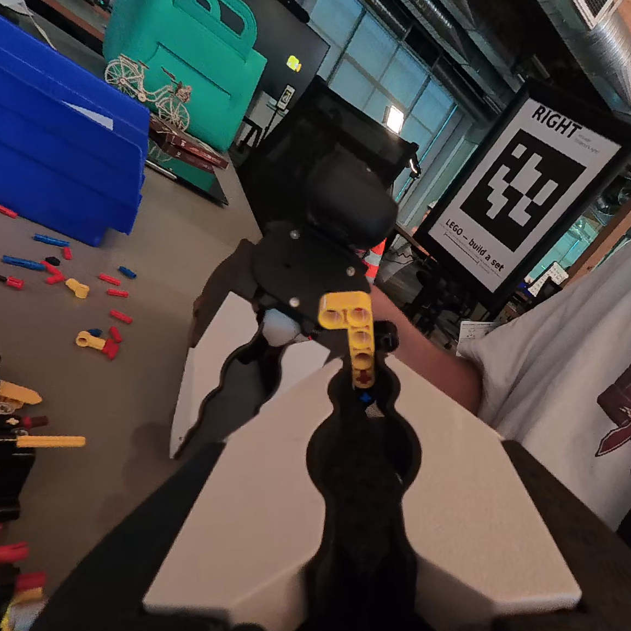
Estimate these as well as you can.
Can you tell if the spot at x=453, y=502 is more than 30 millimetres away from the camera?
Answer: Yep
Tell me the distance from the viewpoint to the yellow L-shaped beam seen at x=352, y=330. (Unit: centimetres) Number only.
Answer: 12.9
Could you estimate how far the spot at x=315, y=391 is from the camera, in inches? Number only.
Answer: 4.3
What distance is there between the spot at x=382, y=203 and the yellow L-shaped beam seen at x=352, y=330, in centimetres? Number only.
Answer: 10.0
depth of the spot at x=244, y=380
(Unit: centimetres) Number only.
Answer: 38.0
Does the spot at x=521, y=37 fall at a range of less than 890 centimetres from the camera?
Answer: Yep
